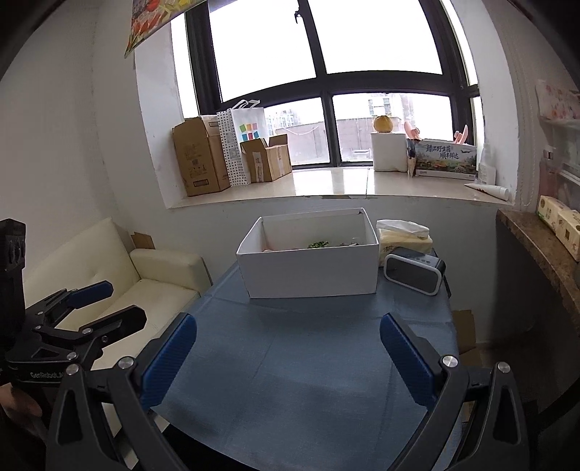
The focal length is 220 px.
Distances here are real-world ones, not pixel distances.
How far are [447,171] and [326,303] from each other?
783mm

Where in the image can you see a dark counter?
(544, 246)

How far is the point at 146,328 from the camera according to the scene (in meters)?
0.80

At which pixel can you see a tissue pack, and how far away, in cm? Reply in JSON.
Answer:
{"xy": [404, 236], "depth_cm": 47.0}

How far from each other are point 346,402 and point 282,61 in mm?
1447

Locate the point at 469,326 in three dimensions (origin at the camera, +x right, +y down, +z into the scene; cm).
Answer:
(72.6, 29.8, 62.2)

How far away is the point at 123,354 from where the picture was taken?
2.221ft

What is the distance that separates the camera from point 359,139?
1.04m

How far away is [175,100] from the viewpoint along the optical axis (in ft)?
2.93

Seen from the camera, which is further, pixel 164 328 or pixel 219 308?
pixel 164 328

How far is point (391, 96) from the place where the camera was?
2.764ft

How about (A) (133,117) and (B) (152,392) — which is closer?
(B) (152,392)

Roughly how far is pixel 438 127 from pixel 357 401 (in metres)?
1.24

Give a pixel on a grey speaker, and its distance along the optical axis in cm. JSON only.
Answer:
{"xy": [415, 272], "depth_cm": 40.6}

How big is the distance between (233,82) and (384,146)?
3.253ft

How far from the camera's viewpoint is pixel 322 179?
886mm

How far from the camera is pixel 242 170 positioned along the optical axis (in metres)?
1.02

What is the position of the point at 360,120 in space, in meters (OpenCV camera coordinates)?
(0.393, -0.682, 0.980)

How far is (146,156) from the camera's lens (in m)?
0.85

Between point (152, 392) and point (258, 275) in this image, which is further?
point (258, 275)
